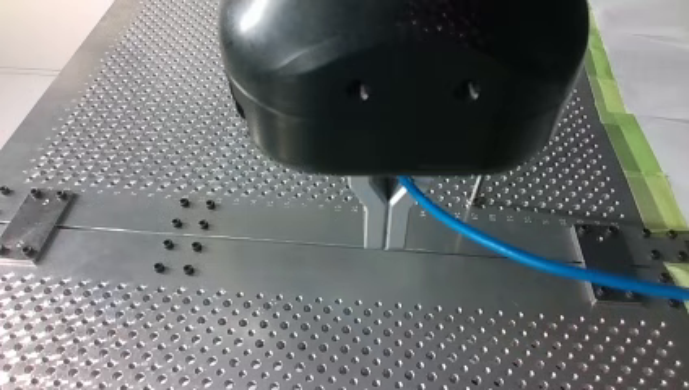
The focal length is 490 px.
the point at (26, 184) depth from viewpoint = 23.1in.
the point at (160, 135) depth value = 25.6in.
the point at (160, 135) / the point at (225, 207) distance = 6.3in.
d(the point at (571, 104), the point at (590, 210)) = 8.0in.
